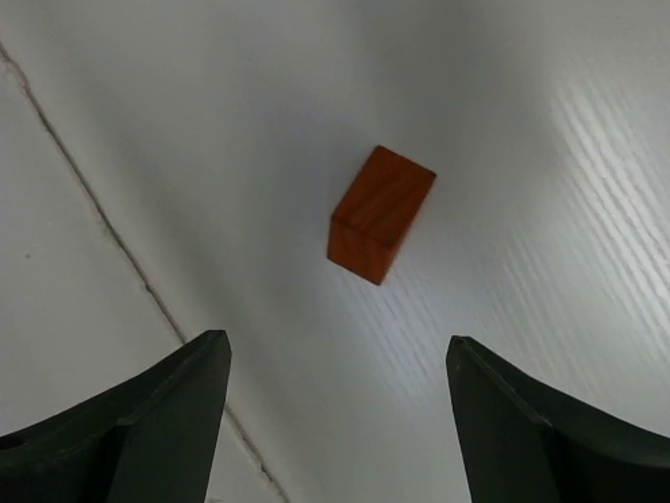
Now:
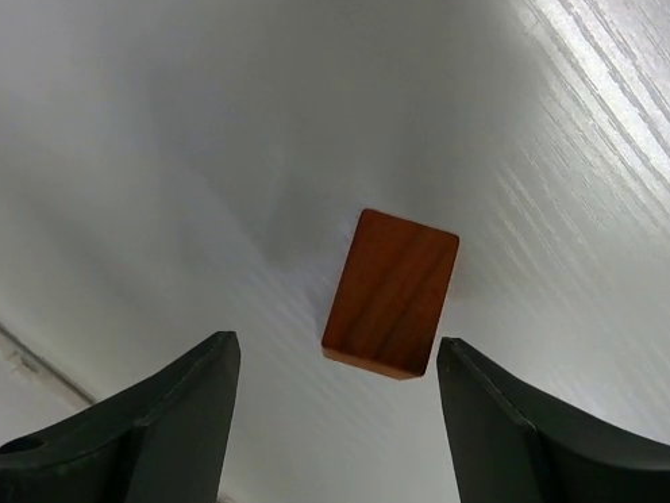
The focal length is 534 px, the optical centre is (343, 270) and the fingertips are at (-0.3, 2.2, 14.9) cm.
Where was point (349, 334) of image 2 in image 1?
[350, 215]
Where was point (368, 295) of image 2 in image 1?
[368, 195]
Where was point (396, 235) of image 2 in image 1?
[394, 165]
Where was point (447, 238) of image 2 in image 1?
[428, 173]
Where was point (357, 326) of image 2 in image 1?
[357, 212]
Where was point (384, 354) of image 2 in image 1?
[371, 232]
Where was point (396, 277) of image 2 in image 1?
[389, 188]
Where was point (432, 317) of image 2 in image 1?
[409, 214]
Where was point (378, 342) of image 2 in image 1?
[369, 223]
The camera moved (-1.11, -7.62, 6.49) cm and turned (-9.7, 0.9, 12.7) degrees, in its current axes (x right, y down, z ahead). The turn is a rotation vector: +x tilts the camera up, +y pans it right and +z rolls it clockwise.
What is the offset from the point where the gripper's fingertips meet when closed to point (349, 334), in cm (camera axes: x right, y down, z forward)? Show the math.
Same point in image 1: (350, 215)
Lens distortion: small
With the camera's turn undone = (350, 215) rotated by (9.7, -0.9, -12.7) degrees = (319, 123)
Shift in y = 123 - 334 = -211 px
Pixels from centre = 123 - 270 = -147 px
Depth = (focal length * move down - pixels from centre * move ahead) / shift = (534 * (-7.62) - (-147) * 6.49) / (-211) = (-4069.08 - (-954.03)) / (-211) = -3115.05 / (-211) = 14.8 cm
Right of the camera = (x - centre x) * depth / focal length = (349 - 343) * 14.8 / 534 = 0.2 cm
Down from the camera = (y - centre y) * depth / focal length = (334 - 270) * 14.8 / 534 = 1.8 cm
Offset = (right, down, depth) - fingertips = (0.2, 1.8, 14.8) - (-0.3, 2.2, 14.9) = (0.5, -0.4, -0.1) cm
Between the fingers? yes
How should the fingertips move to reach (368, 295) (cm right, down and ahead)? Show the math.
Same point in image 1: (368, 195)
Lens distortion: small
With the camera's turn undone = (368, 195) rotated by (9.7, -0.9, -12.7) degrees = (332, 97)
Shift in y = 97 - 295 = -198 px
Pixels from centre = 97 - 270 = -173 px
Depth = (focal length * move down - pixels from centre * move ahead) / shift = (534 * (-7.62) - (-173) * 6.49) / (-198) = (-4069.08 - (-1122.77)) / (-198) = -2946.31 / (-198) = 14.9 cm
Right of the camera = (x - centre x) * depth / focal length = (368 - 343) * 14.9 / 534 = 0.7 cm
Down from the camera = (y - centre y) * depth / focal length = (295 - 270) * 14.9 / 534 = 0.7 cm
Offset = (right, down, depth) - fingertips = (0.7, 0.7, 14.9) - (-0.3, 2.2, 14.9) = (1.0, -1.5, 0.0) cm
Between the fingers? maybe
